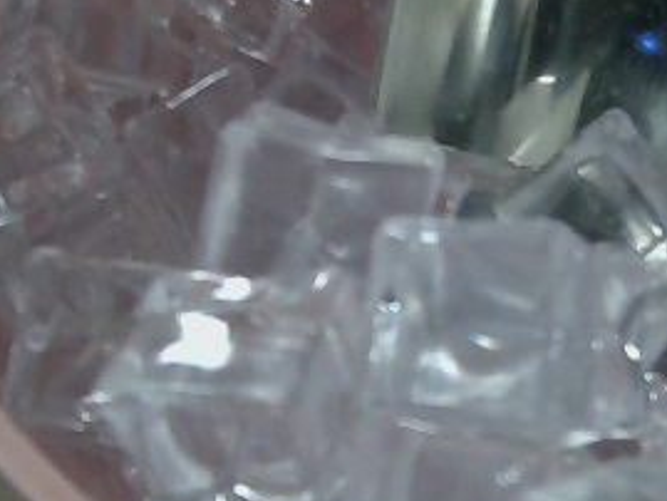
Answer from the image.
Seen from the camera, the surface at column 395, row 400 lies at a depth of 113 mm.
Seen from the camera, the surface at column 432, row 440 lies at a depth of 109 mm.
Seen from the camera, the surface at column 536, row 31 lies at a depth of 181 mm.
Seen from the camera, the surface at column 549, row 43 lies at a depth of 182 mm.
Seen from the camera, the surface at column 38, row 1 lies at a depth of 186 mm.
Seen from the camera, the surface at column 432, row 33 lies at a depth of 186 mm.
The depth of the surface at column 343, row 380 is 116 mm.
